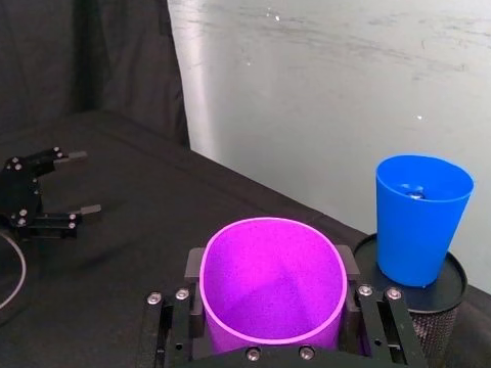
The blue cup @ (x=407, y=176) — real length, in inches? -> 3.7 in
